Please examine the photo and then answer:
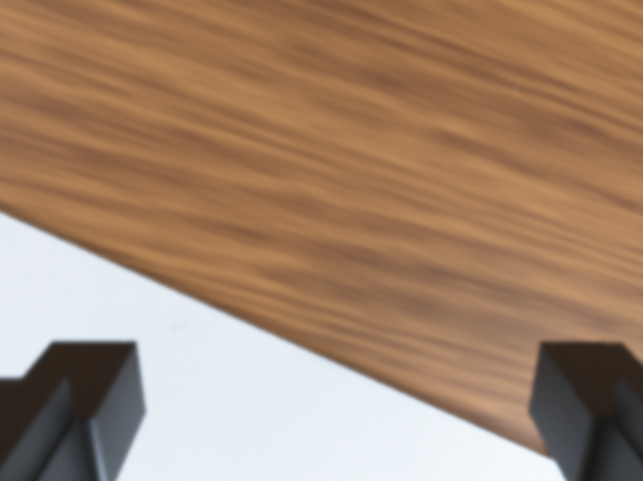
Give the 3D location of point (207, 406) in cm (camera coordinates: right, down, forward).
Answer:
(-2.9, 4.3, 15.1)

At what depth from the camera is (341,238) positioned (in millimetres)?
141

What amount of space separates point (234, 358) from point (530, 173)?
0.084m

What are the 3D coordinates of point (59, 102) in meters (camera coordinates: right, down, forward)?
(-0.055, -0.029, 0.130)

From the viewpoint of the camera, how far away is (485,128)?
0.442ft

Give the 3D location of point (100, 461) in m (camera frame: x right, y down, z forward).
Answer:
(-0.032, 0.032, 0.085)

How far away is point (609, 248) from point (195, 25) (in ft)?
0.354

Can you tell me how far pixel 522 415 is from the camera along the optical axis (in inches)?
6.22

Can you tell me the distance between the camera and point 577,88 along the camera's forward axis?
133 mm

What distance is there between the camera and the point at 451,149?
0.136 metres

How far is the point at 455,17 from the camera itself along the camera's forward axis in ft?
0.419

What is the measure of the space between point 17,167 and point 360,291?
0.082 metres

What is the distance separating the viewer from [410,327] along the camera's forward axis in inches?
5.87

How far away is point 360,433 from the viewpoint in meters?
0.156

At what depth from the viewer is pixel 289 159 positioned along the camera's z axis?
0.135 meters
